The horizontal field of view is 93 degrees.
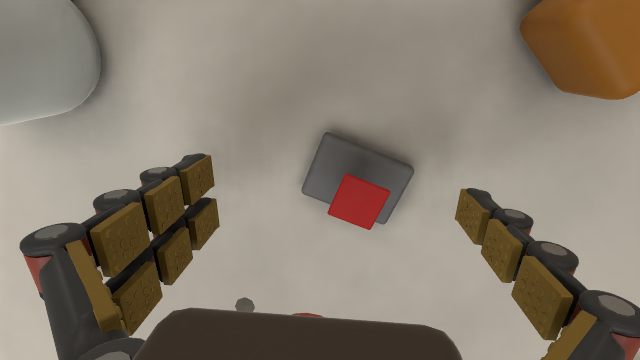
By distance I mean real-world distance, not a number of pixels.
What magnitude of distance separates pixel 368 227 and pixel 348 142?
0.051 meters

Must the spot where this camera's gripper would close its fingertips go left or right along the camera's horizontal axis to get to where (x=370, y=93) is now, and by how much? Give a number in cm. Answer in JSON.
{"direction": "right", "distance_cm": 2.2}

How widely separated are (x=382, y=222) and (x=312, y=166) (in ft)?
0.192

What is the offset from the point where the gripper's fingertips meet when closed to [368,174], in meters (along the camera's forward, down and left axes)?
(0.017, -0.013, -0.022)

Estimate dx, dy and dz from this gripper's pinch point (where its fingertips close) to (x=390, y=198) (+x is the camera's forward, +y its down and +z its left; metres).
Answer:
(0.022, 0.002, -0.037)

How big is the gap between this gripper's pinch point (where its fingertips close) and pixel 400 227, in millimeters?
67

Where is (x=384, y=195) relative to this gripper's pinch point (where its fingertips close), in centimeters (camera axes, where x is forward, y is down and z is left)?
(-0.9, -0.1, -2.6)

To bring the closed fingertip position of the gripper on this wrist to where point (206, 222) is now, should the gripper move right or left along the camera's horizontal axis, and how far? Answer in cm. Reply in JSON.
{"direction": "left", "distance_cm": 6.8}

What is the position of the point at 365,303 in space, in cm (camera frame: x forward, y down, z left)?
(23.7, 9.6, -3.5)

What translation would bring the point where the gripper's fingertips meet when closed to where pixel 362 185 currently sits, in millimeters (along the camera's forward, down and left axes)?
(-11, -6, -14)

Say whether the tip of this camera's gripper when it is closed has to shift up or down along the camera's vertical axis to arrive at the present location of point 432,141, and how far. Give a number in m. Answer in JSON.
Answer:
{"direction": "up", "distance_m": 0.033}

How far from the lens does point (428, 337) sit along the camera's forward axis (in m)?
0.030

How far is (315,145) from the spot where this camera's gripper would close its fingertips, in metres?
0.040

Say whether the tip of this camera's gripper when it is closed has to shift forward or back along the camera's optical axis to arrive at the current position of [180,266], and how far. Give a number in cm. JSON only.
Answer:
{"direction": "back", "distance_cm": 3.1}

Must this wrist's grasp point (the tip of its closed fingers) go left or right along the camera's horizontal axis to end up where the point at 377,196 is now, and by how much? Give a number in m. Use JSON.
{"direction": "right", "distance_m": 0.023}

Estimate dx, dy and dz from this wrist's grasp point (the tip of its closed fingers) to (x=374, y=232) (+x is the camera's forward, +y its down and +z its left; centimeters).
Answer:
(4.4, 2.7, -3.0)

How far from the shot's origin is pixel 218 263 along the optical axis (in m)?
0.233

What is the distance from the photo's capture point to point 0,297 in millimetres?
265

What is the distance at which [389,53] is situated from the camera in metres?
0.168

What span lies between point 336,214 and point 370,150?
0.046 metres
